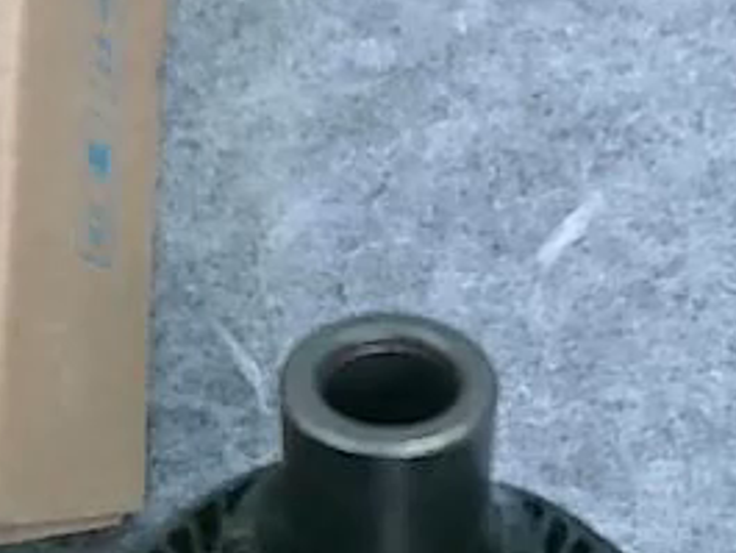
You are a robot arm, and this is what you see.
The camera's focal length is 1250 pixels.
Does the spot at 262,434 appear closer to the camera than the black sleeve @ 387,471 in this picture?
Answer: no
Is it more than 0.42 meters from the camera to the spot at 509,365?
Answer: no
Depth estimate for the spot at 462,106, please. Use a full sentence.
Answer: The distance from the camera to the spot at 462,106 is 19.0 centimeters.
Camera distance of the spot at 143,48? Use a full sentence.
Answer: The spot at 143,48 sits 18.4 centimeters from the camera.
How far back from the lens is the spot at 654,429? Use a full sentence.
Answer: The range from the camera to the spot at 654,429 is 17.9 centimeters.
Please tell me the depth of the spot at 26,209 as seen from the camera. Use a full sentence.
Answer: The z-distance from the camera to the spot at 26,209 is 14.4 centimeters.
